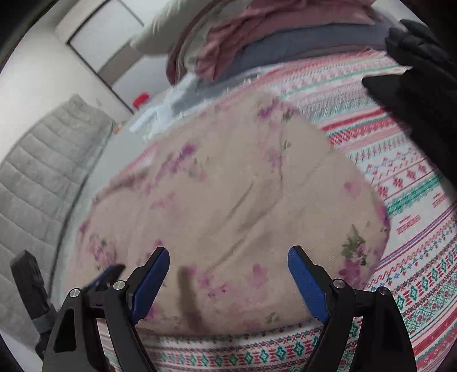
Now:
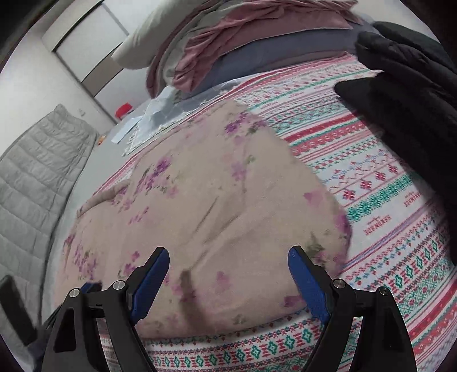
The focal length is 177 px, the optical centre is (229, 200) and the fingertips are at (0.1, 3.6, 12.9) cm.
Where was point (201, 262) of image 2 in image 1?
[234, 253]
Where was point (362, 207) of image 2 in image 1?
[394, 206]
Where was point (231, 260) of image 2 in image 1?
[268, 251]
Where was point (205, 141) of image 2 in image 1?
[235, 126]
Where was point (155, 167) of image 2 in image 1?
[181, 151]
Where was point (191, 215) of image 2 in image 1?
[223, 201]
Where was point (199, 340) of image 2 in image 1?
[220, 339]
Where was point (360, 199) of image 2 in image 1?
[392, 197]
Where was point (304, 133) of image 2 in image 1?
[336, 125]
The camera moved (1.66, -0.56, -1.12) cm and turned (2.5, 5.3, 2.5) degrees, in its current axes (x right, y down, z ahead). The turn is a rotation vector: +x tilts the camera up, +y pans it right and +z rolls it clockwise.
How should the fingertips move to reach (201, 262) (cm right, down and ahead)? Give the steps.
Same point in image 1: (234, 253)
Lens distortion: too large to triangulate
Depth by eye ~ 13.5 cm
Right of the camera ~ -2.2 cm
Down from the camera ~ 5.0 cm
From the fingertips = (right, down, depth) - fingertips = (-2.2, 5.0, 13.5) - (0.1, 3.6, 12.9) = (-2.3, 1.4, 0.6) cm
Between the fingers? maybe
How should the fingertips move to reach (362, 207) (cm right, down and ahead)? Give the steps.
Same point in image 1: (394, 206)
Lens distortion: too large to triangulate
Depth by eye ~ 15.8 cm
Right of the camera ~ 15.1 cm
Down from the camera ~ 0.8 cm
From the fingertips = (right, down, depth) - fingertips = (15.1, 0.8, 15.8) - (0.1, 3.6, 12.9) = (15.0, -2.8, 2.9) cm
Between the fingers? no
